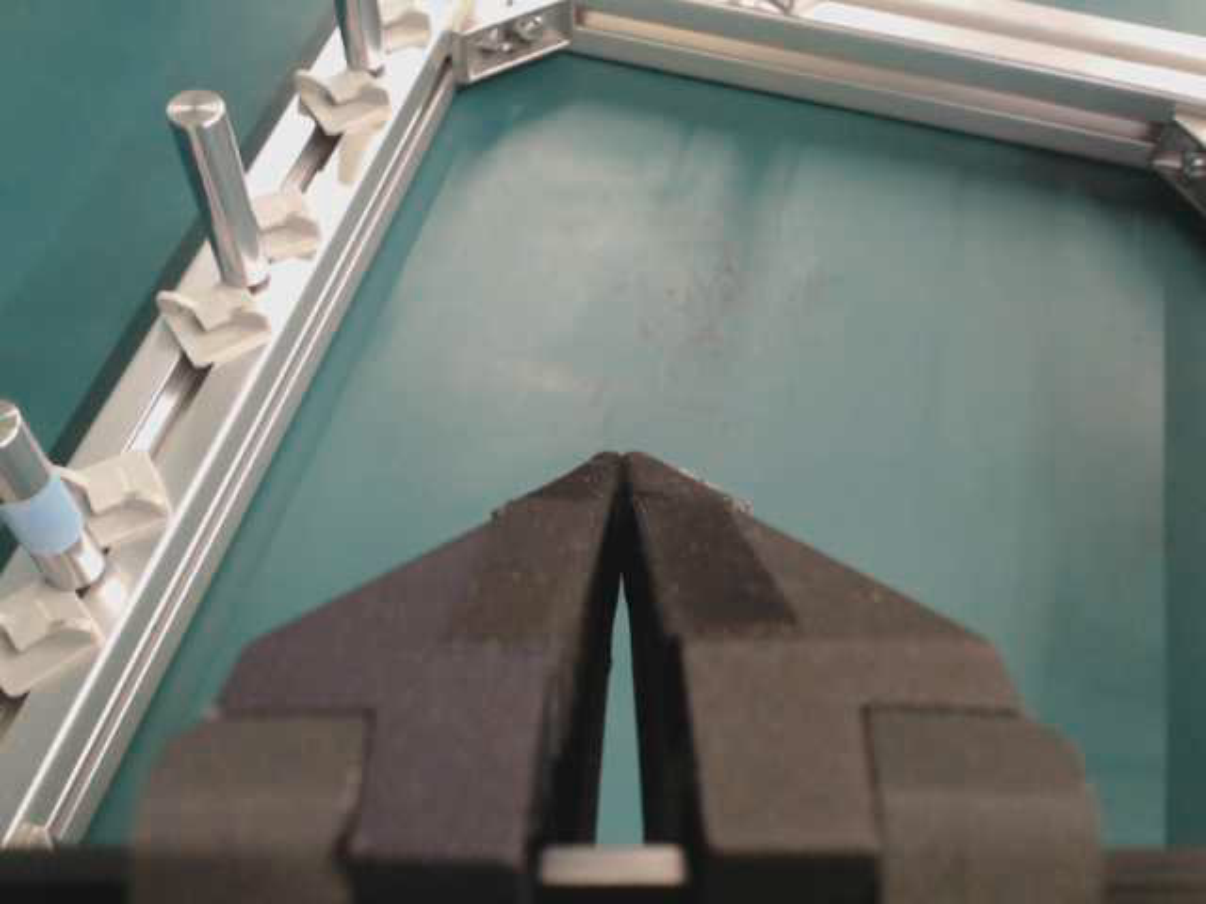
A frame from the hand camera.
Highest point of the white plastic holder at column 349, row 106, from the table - 35 mm
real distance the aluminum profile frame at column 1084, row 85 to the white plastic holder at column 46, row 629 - 300 mm
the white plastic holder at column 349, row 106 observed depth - 312 mm
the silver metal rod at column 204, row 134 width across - 11 mm
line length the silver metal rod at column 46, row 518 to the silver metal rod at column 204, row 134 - 83 mm
